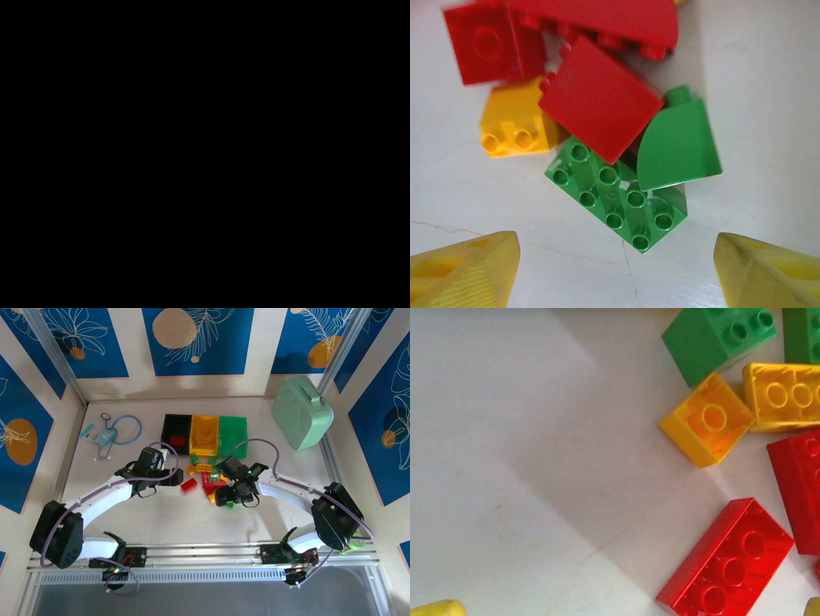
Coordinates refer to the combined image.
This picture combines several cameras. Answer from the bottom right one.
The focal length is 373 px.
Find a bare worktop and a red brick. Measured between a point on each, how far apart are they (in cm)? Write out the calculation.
Bare worktop: pixel (467, 443), depth ≈ 16.0 cm
Red brick: pixel (724, 571), depth ≈ 16.7 cm
Offset across the image ≈ 12.6 cm
Depth offset = 16.7 − 16.0 = 0.7 cm
Distance = √(offset across the image² + depth offset²) = √(12.6² + 0.7²) = 12.6 cm
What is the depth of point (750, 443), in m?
0.203
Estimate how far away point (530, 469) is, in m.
0.166
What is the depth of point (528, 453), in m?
0.167
